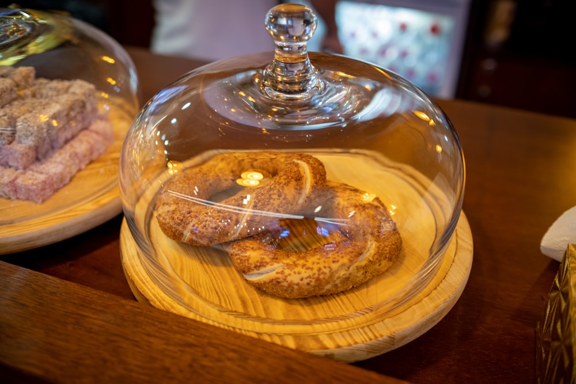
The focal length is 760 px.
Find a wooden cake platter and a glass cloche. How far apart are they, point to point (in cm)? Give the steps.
Wooden cake platter: at (313, 316), depth ≈ 58.2 cm
Glass cloche: at (290, 191), depth ≈ 60.2 cm
Difference in the image plane ≈ 9.7 cm
Depth difference = 60.2 − 58.2 = 2.0 cm
Distance = √(difference in the image plane² + depth difference²) = √(9.7² + 2.0²) = 9.9 cm
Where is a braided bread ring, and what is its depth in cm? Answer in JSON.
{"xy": [329, 258], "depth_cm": 59.0}
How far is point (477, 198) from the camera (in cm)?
78.0
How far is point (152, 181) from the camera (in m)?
0.64
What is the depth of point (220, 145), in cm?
61.5
